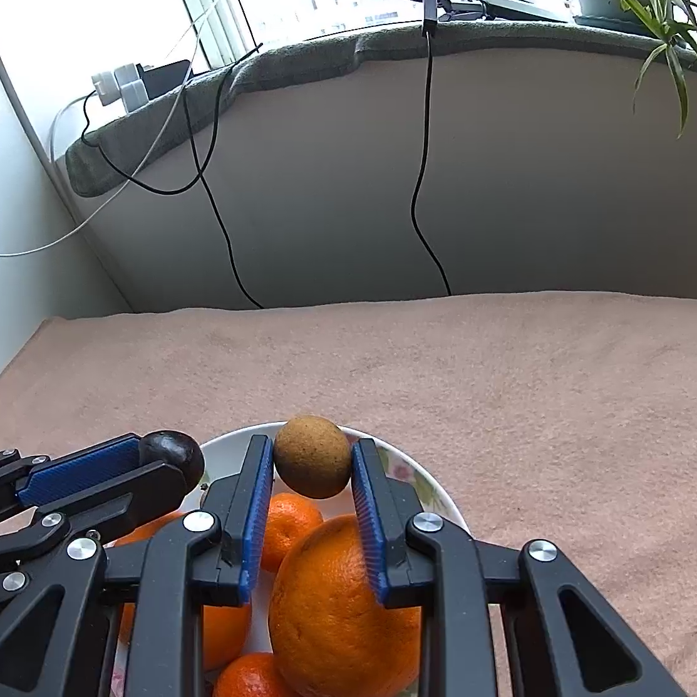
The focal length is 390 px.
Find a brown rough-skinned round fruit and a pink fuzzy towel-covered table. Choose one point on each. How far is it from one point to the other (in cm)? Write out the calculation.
Brown rough-skinned round fruit: pixel (311, 464), depth: about 11.0 cm
Pink fuzzy towel-covered table: pixel (555, 407), depth: about 18.2 cm
Gap in the image plane: about 13.8 cm
Depth gap = 18.2 - 11.0 = 7.2 cm
Straight-line distance = sqrt(gap in the image plane^2 + depth gap^2) = sqrt(13.8^2 + 7.2^2) = 15.6 cm
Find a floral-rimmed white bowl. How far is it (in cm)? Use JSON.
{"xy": [436, 488], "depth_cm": 14.6}
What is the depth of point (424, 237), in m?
0.371
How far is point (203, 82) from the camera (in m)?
0.317
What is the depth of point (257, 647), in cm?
13.8
